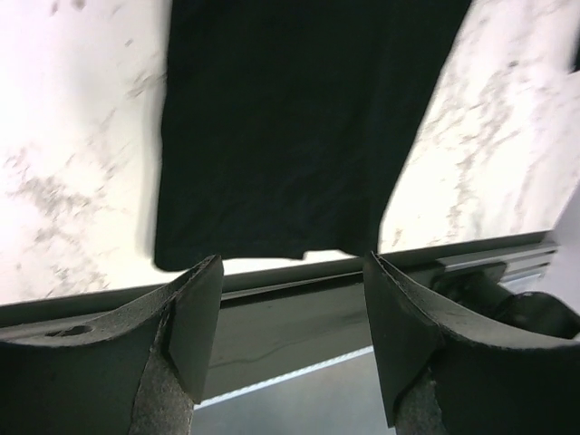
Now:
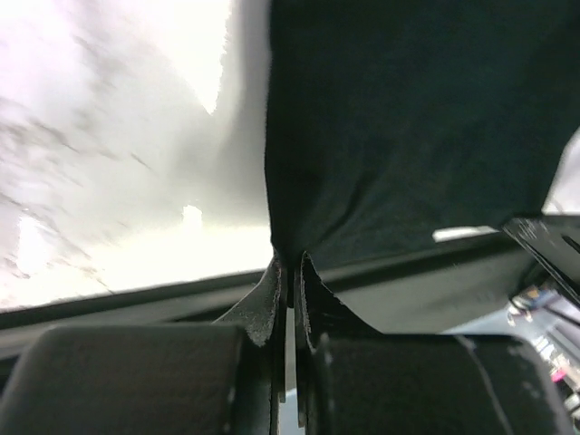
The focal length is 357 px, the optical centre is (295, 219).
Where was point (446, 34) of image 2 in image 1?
[288, 139]
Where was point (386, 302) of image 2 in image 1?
[305, 312]
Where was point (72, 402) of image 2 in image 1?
on the gripper
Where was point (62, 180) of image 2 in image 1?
[86, 223]
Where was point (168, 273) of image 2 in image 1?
[141, 279]
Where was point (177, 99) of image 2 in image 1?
[143, 181]
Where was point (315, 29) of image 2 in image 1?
[211, 144]
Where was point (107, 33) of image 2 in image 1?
[111, 155]
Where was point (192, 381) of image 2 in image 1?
on the gripper
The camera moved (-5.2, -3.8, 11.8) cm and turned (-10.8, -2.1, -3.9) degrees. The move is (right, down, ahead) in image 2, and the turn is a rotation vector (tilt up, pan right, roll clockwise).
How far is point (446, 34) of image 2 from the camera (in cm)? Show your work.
Same point in image 1: (288, 139)
Lens distortion: small
Corrected for the turn = (288, 139) rotated by (10.8, 2.1, 3.9) degrees = (309, 64)
Parallax in x = 309 - 446 = -137 px
Pixels from centre = 309 - 295 = 14 px
Depth = (focal length * move right - pixels from centre * move ahead) / parallax = (357 * (-5.2) - 14 * 11.8) / (-137) = (-1856.4 - 165.2) / (-137) = -2021.6 / (-137) = 14.8 cm
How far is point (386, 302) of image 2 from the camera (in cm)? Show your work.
Same point in image 1: (305, 312)
Lens distortion: small
Corrected for the turn = (305, 312) rotated by (10.8, 2.1, 3.9) degrees = (314, 244)
Parallax in x = 314 - 386 = -72 px
Pixels from centre = 314 - 295 = 19 px
Depth = (focal length * move right - pixels from centre * move ahead) / parallax = (357 * (-5.2) - 19 * 11.8) / (-72) = (-1856.4 - 224.2) / (-72) = -2080.6 / (-72) = 28.9 cm
